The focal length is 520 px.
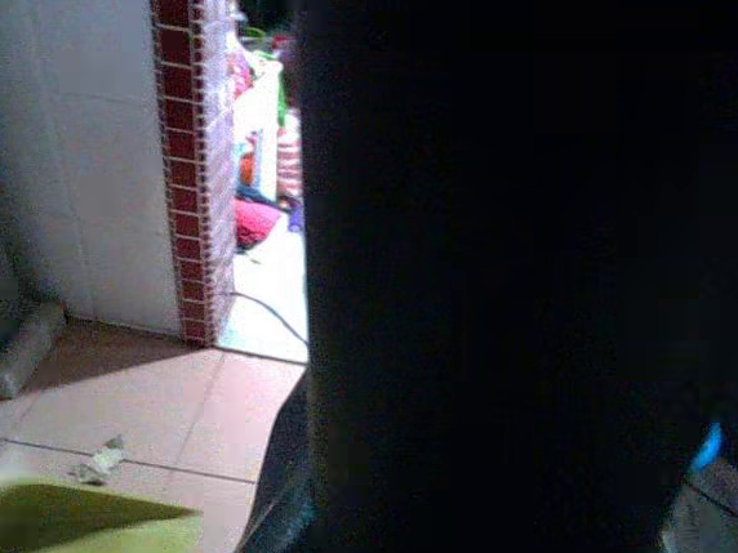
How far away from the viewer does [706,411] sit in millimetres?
66

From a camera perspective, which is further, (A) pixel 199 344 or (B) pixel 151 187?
(A) pixel 199 344

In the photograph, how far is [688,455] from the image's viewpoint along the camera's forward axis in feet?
0.227

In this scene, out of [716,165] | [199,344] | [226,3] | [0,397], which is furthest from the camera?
[199,344]

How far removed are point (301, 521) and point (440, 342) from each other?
0.118 ft

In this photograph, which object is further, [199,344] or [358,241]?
[199,344]

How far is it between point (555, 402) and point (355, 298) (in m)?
0.027

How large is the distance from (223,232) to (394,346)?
101.4cm

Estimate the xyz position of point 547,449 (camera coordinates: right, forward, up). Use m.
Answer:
(0.022, 0.065, -0.021)

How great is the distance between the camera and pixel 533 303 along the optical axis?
62mm

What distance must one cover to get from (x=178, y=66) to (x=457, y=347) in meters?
0.815

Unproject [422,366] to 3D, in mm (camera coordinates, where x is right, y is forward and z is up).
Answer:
(7, 65, -11)

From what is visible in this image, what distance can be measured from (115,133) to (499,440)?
3.028 feet

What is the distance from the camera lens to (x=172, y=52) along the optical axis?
2.458 ft

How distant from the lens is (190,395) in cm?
100.9

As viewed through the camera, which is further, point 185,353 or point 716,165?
point 185,353

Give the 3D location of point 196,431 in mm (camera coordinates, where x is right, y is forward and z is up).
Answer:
(-312, 954, -280)

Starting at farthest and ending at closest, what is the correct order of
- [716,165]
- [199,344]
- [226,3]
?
[199,344] > [226,3] > [716,165]

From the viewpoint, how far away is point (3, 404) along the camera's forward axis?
93.4 cm

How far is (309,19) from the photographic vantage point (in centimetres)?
6.1

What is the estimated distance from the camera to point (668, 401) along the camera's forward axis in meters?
0.064

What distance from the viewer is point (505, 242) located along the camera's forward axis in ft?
0.199

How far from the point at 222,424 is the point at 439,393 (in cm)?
98.3
